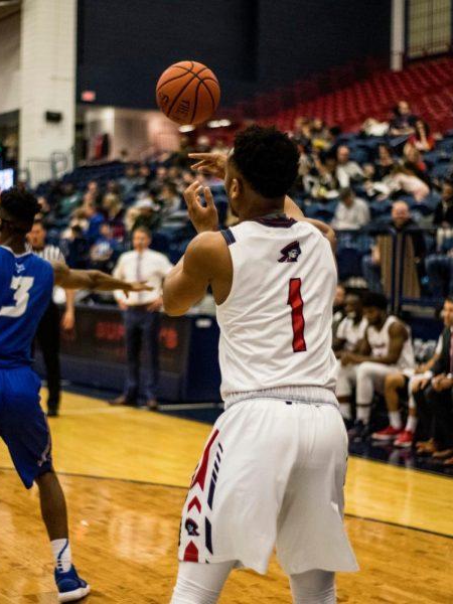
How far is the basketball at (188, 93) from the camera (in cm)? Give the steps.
Edges: (188, 60), (188, 126)
Actual size ≈ 30.4 cm
Size in the image = 126 - 60 = 66 px
Focal length ≈ 990 px
Distance = focal length * actual size / size in the image = 990 * 30.4 / 66 = 456.0 cm
